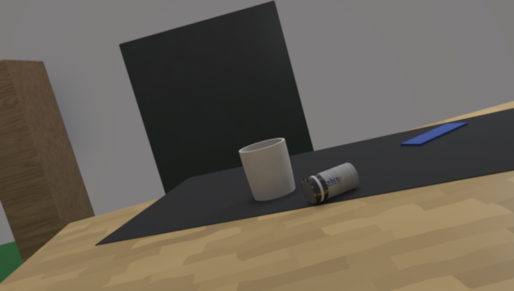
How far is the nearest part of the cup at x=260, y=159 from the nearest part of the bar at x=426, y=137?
150 mm.
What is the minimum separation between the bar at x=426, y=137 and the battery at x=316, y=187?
135 mm.
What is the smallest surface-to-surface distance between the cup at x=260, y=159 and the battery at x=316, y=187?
49 mm.
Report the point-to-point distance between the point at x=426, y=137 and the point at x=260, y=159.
220 mm.
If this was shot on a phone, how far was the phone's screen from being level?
82 deg.
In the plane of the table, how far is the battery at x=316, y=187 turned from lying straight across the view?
23 deg.
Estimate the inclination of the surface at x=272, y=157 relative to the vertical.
1 deg.
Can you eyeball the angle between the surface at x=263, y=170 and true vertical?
2 deg.
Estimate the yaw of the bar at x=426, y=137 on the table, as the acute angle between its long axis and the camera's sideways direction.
31 deg.
